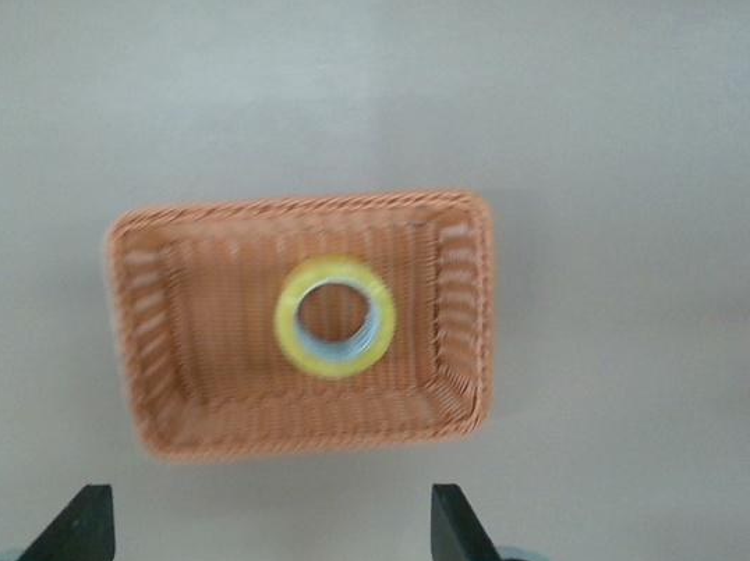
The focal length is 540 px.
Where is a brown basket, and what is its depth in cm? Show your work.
Pixel: (200, 269)
Endpoints: (120, 337), (491, 311)
Span in the image = √((491 − 120)² + (337 − 311)²) = 372 px
True span ≈ 34.0 cm
Distance from the camera = focal length × true span ÷ span in the image = 540 × 34.0 ÷ 372 = 49.4 cm
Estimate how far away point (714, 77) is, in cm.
52.0
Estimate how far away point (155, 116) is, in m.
0.50
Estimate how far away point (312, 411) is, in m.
0.56
